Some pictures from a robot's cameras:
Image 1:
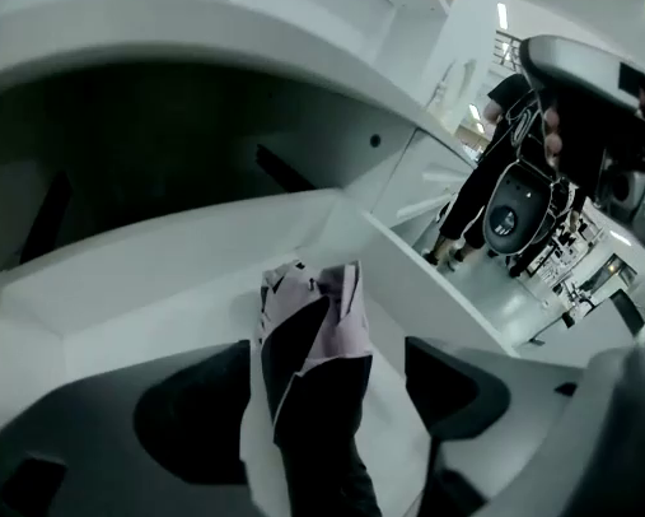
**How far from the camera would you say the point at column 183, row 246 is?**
Roughly 5.3 inches

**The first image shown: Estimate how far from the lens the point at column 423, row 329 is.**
Roughly 7.5 inches

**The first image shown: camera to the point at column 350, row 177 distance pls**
Roughly 9.1 inches

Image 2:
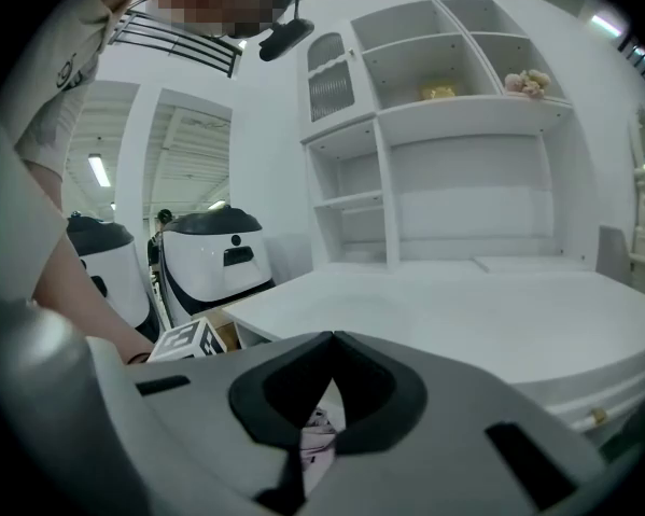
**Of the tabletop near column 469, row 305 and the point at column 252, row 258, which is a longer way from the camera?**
The point at column 252, row 258

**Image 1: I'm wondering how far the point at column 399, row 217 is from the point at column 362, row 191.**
Roughly 4.1 inches

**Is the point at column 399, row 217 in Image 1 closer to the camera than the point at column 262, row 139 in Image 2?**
Yes

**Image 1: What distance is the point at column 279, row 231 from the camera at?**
Roughly 7.8 inches

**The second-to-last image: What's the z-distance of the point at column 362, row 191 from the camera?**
Roughly 8.9 inches

